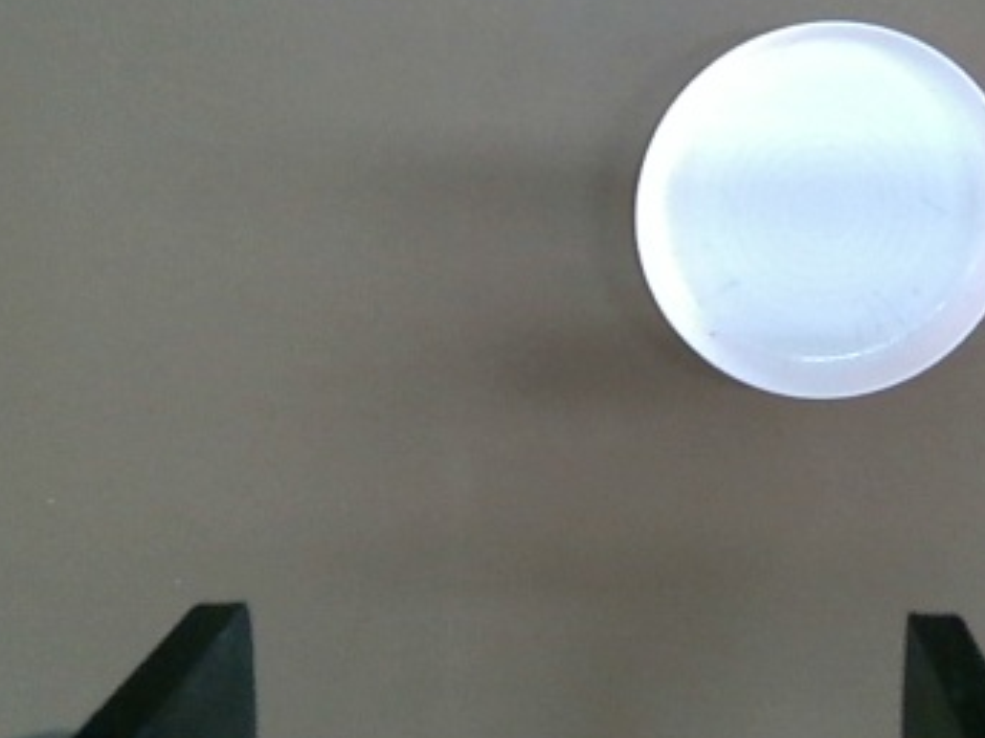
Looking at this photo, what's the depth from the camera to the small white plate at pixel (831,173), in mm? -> 544
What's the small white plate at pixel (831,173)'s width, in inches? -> 7.3
